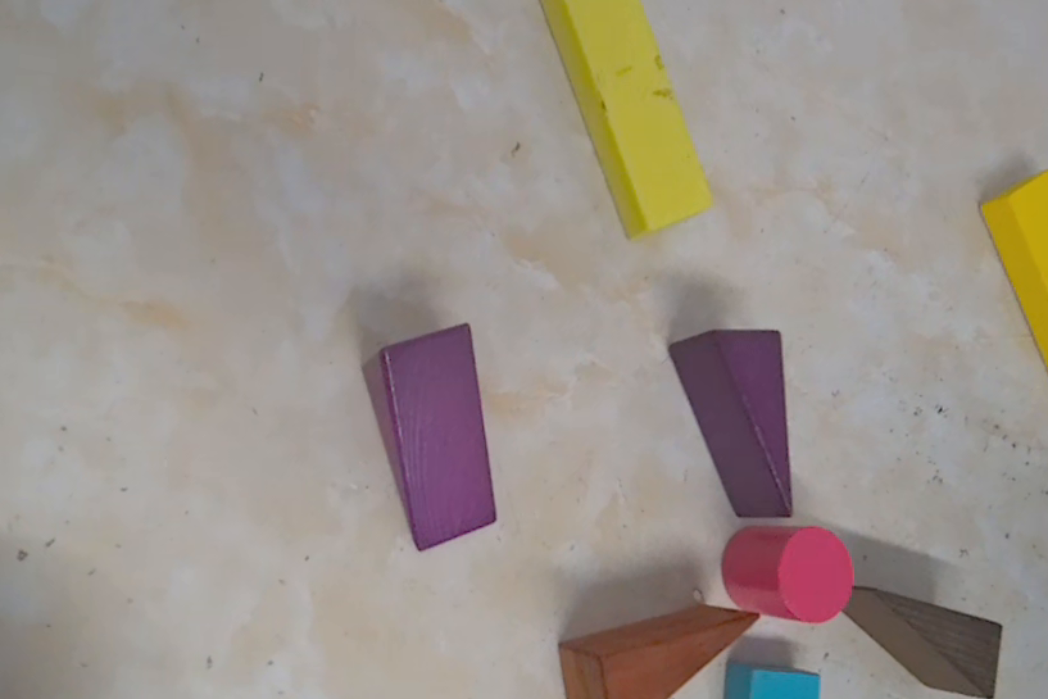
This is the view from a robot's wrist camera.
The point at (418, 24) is 0 mm above the table.
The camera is 265 mm above the table.
